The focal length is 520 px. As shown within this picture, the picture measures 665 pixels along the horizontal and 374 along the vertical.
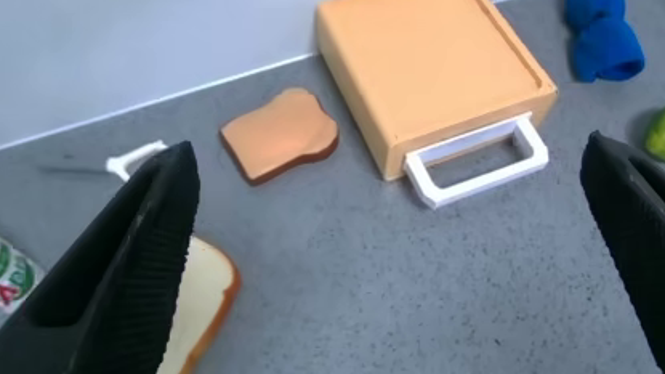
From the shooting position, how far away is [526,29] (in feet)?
2.22

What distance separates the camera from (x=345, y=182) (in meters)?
0.57

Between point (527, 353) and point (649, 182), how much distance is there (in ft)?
1.42

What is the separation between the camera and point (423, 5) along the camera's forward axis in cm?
59.6

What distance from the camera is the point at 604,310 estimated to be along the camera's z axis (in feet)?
1.64

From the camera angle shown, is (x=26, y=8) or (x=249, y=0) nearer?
(x=26, y=8)

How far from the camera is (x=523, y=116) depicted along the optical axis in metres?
0.55

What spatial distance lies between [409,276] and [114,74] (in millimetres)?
384

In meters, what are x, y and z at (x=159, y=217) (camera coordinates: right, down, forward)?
(-0.032, 0.006, 0.096)

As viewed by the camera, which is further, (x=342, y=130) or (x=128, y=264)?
(x=342, y=130)

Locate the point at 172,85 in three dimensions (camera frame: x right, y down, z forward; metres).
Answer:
(-0.189, -0.119, 0.615)

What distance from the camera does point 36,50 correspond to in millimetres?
511

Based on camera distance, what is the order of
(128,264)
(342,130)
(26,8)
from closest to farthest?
(128,264) → (26,8) → (342,130)

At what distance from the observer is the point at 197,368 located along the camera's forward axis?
0.48 m

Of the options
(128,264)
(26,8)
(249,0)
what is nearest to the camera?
(128,264)

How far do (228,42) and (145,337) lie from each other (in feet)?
1.79

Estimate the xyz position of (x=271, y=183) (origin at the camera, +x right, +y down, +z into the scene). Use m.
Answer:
(-0.066, -0.004, 0.571)

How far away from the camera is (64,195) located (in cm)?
56.6

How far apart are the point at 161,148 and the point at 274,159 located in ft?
0.44

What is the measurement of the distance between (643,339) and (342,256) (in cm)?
30.1

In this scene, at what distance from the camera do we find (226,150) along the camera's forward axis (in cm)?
59.0

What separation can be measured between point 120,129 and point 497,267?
0.45 m

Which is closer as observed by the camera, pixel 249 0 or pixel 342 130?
pixel 249 0
